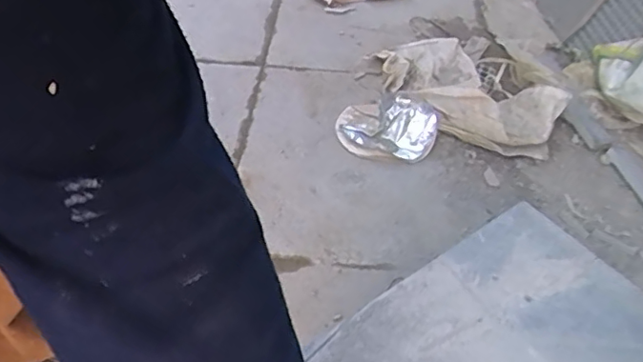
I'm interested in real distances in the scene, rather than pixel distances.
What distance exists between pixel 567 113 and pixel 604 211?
249mm

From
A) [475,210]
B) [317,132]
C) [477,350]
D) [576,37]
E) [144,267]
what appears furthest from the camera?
[576,37]

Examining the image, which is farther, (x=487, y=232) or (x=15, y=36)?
(x=487, y=232)

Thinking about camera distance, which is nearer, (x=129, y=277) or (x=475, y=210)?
(x=129, y=277)

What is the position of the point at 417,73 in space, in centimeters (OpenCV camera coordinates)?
(22.5, -25.2, 130.4)

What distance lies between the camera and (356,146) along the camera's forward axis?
117.8 centimetres

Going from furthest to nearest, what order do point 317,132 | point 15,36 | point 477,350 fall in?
point 317,132
point 477,350
point 15,36

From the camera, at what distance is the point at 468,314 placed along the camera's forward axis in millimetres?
550

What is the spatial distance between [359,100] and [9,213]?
3.758ft

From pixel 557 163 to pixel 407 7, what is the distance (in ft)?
2.18

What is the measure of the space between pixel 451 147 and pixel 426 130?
0.06 meters

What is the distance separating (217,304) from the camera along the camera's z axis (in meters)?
0.19

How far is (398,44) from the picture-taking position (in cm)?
139.3

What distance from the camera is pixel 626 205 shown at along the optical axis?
3.370 ft

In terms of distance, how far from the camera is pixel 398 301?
564 millimetres

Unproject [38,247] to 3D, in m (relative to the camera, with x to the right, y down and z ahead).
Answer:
(-0.092, 0.022, 0.182)

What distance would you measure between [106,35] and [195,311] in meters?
0.09

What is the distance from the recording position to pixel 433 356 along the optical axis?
0.52 metres

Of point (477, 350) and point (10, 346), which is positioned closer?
point (477, 350)

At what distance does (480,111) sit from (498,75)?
0.577 ft

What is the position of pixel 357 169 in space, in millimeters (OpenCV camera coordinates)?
(73, -24, 1137)

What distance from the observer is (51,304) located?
18.7cm

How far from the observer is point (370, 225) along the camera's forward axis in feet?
3.41
